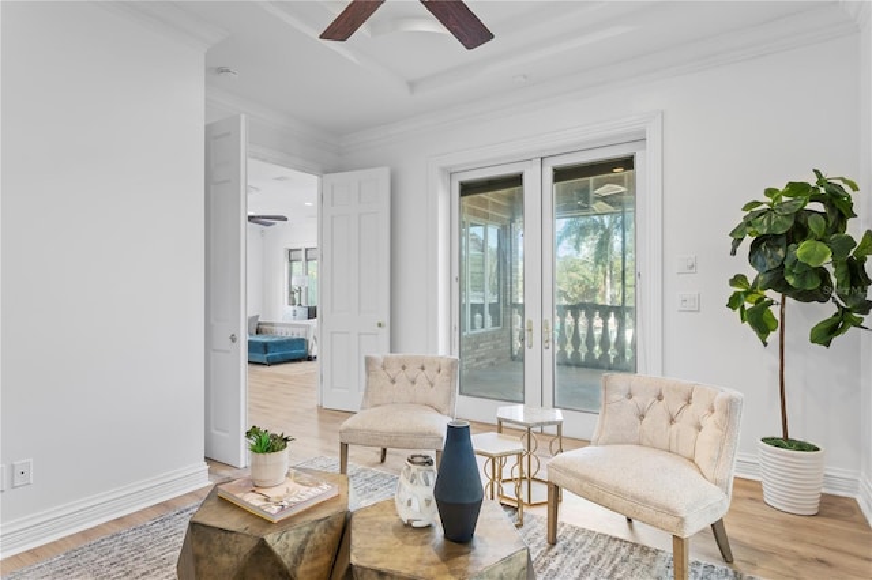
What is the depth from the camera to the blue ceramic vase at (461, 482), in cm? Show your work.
Edges: (447, 425), (471, 540)
Real span across the line of sight ≈ 35.0 cm
Span in pixels = √((471 - 447)² + (540 - 425)²) = 117 px
Focal length ≈ 490 px
Depth = focal length × real span / span in pixels = 490 × 35.0 / 117 = 146.6 cm
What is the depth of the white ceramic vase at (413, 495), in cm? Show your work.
Edges: (415, 453), (415, 527)
Real span across the line of sight ≈ 23.3 cm
Span in pixels = 527 - 453 = 74 px
Depth = focal length × real span / span in pixels = 490 × 23.3 / 74 = 154.3 cm
